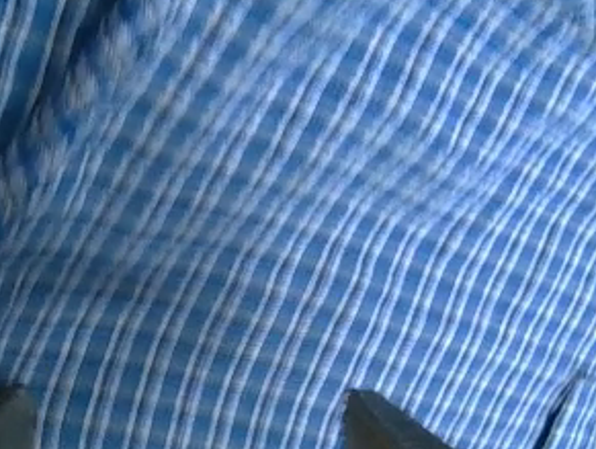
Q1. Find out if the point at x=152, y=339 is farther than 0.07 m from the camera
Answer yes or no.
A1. Yes.

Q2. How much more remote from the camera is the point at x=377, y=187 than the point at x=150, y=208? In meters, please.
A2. 0.03 m.

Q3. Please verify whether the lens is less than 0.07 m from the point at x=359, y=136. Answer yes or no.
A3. No.

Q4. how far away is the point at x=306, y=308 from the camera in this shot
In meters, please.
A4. 0.17 m.

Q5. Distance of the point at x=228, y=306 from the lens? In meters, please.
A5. 0.16 m.

